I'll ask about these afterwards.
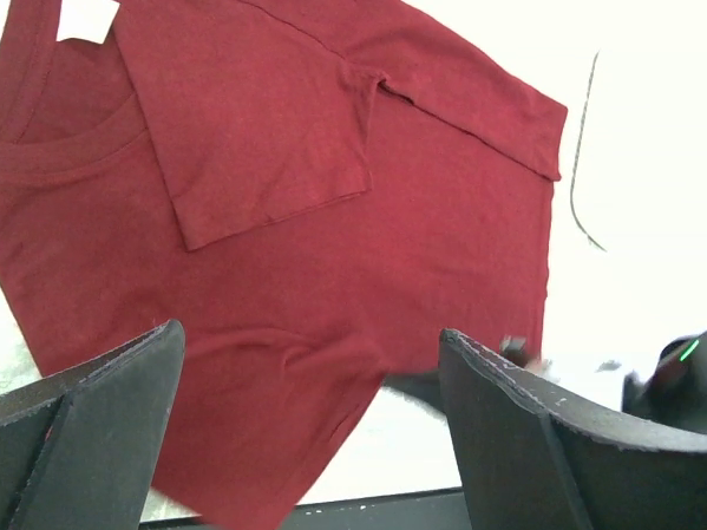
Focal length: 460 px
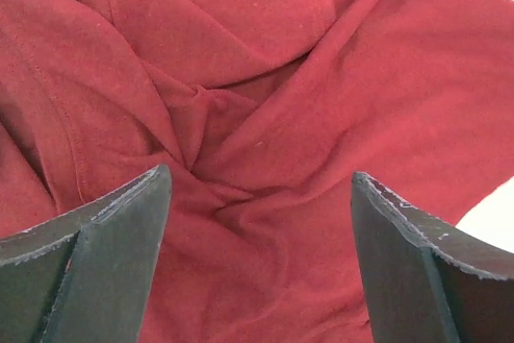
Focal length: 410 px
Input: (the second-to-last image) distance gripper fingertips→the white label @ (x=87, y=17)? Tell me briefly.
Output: It's 25.7 cm.
